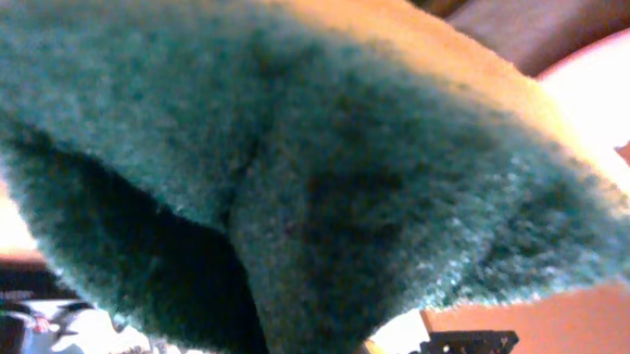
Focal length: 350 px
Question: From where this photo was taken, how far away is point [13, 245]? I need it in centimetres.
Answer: 26.9

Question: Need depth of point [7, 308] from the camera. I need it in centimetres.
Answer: 28.4

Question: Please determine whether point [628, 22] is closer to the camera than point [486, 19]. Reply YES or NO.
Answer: NO.

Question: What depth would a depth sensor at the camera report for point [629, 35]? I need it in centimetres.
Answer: 25.2

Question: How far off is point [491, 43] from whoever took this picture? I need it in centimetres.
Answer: 24.6

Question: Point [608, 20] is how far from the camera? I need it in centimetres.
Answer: 25.9

